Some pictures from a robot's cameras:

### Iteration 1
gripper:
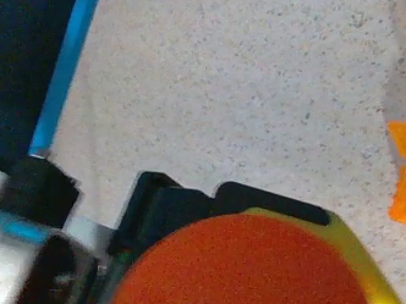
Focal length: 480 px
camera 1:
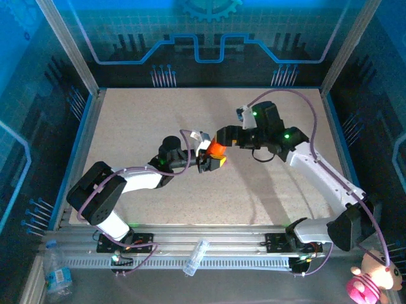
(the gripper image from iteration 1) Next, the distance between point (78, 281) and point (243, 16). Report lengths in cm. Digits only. 37.9
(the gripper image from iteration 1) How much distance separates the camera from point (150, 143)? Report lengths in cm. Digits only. 52.8

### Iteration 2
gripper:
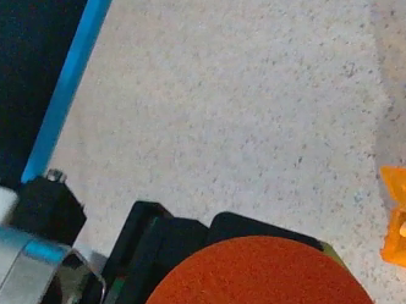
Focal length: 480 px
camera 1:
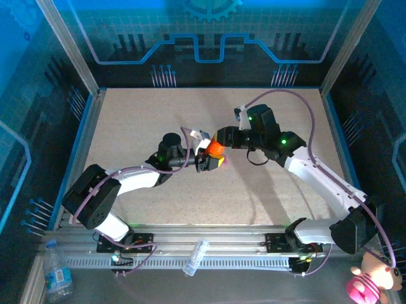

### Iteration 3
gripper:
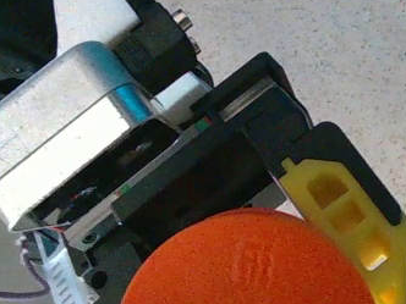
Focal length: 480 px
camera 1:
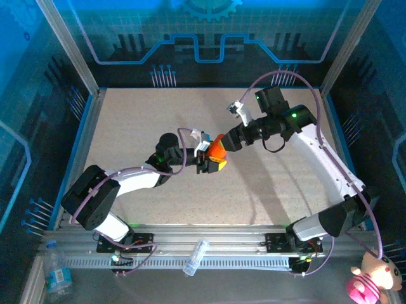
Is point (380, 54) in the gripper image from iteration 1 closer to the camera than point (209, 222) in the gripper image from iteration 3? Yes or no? no
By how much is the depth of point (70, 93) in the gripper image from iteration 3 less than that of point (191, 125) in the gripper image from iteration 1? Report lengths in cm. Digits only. 38.1
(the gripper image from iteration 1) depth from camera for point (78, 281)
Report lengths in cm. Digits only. 12.9
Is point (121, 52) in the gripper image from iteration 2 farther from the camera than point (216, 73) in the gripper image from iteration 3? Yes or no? yes
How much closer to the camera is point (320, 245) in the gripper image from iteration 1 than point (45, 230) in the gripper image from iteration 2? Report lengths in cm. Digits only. 4.1
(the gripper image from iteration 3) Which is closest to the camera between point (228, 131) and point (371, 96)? point (228, 131)
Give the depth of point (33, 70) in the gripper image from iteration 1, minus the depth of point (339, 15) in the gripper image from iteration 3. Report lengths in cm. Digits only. 28.3
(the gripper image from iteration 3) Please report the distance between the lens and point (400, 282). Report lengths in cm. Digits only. 13.7
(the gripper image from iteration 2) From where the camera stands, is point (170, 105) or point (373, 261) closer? point (373, 261)
